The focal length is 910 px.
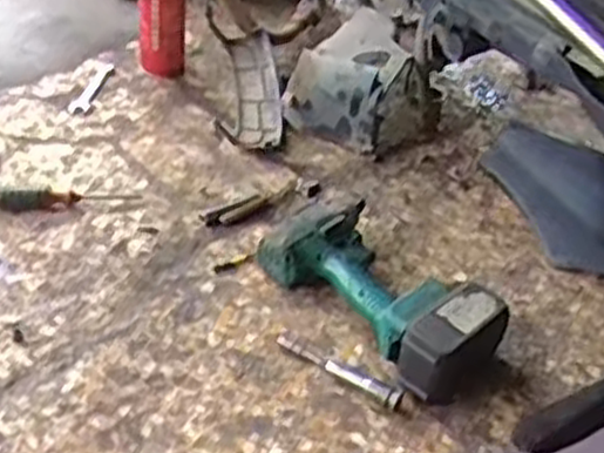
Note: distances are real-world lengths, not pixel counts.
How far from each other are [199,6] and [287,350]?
0.556m

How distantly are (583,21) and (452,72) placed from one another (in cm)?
54.7

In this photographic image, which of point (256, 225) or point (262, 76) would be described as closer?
point (256, 225)

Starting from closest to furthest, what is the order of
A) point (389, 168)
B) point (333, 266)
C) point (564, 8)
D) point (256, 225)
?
point (564, 8) < point (333, 266) < point (256, 225) < point (389, 168)

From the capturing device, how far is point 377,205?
108.2 centimetres

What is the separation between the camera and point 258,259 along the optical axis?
969mm

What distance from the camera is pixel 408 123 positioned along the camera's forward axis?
1.206m

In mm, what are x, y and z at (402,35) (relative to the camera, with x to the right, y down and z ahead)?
(145, -274, 1309)

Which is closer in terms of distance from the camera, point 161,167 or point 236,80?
point 161,167

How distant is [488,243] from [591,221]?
0.390ft

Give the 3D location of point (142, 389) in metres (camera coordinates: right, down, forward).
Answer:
(-0.149, 0.151, 0.848)

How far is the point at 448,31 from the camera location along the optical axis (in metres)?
0.950

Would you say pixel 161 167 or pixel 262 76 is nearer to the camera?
pixel 161 167

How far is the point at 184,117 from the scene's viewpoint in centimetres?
116.9

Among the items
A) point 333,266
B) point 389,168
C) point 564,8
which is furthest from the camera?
point 389,168

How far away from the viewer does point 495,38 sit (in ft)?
3.068

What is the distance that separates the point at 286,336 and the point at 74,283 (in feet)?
0.742

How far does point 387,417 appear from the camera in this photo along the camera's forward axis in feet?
2.795

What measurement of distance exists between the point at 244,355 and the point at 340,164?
32.9 cm

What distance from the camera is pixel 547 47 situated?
876 mm

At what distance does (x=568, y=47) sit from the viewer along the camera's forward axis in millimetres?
849

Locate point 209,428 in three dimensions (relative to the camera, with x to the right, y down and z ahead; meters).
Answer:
(-0.083, 0.182, 0.820)

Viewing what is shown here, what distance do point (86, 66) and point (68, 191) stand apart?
275 mm
